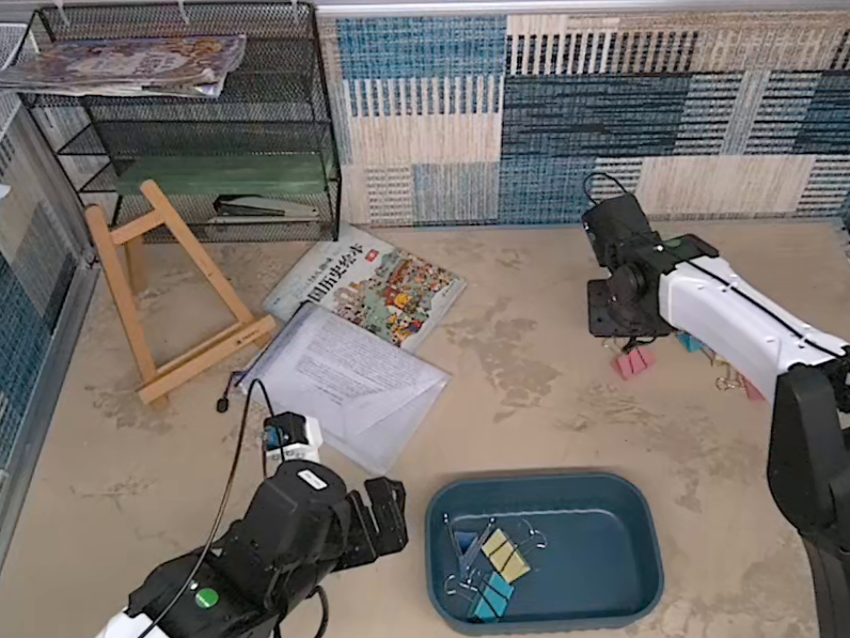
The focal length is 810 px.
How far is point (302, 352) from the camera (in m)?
1.077
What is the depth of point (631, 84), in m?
1.083
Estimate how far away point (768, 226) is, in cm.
125.1
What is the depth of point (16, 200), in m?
1.083
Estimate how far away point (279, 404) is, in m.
1.037
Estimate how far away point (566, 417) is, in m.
1.025
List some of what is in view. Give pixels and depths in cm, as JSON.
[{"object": "teal plastic storage box", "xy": [610, 578], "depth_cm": 89.3}, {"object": "magazine on shelf top", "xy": [179, 66], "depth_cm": 88.3}, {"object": "colourful picture book", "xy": [399, 294], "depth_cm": 113.9}, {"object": "black wire shelf rack", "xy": [250, 161], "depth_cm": 111.2}, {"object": "wooden easel stand", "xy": [251, 330], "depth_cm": 105.0}]
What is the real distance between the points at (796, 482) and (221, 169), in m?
0.848
